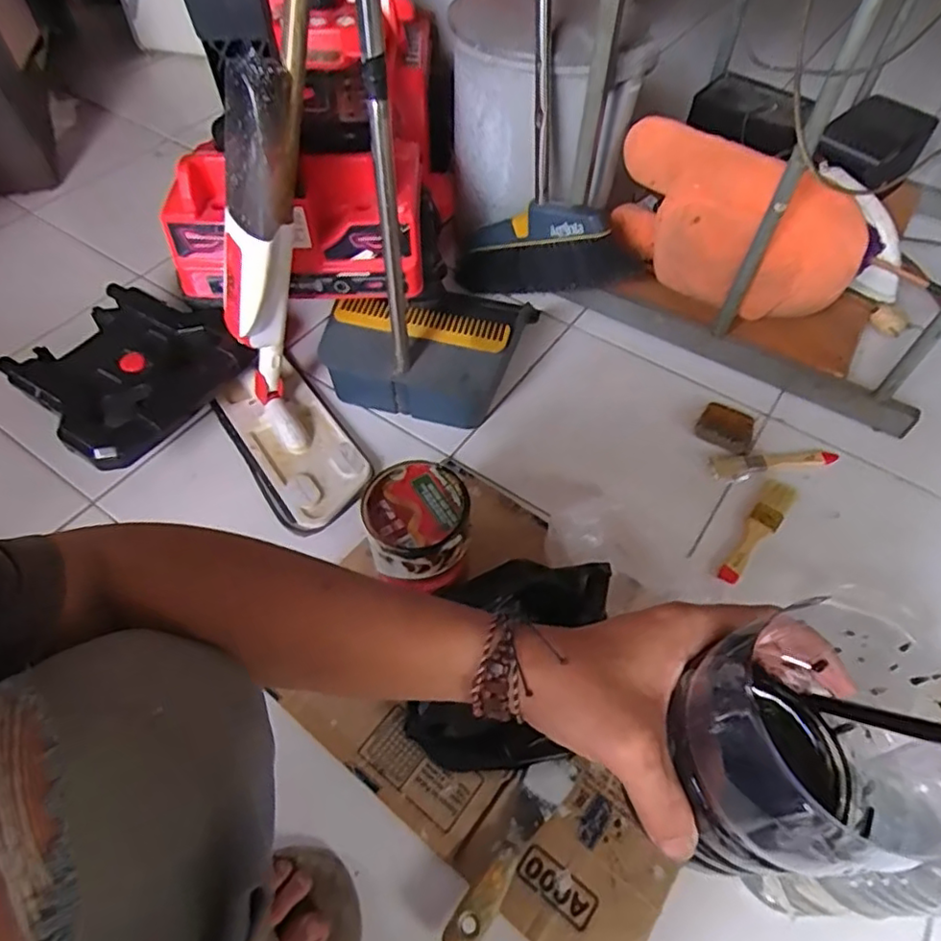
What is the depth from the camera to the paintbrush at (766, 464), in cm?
75.6
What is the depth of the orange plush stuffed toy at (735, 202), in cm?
79.1
